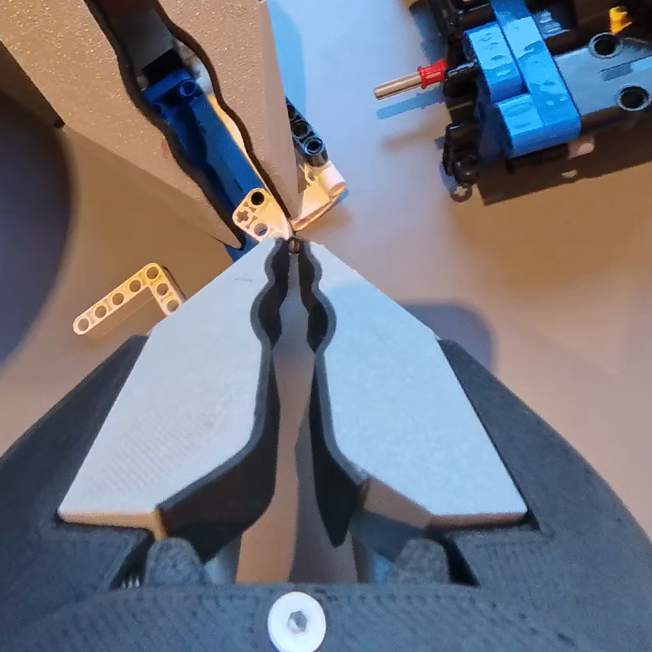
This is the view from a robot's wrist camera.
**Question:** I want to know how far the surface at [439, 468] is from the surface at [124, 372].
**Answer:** ~2.2 inches

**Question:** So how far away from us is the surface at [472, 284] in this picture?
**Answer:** The depth is 6.3 inches.

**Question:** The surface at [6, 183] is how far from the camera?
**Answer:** Estimated at 7.9 inches.

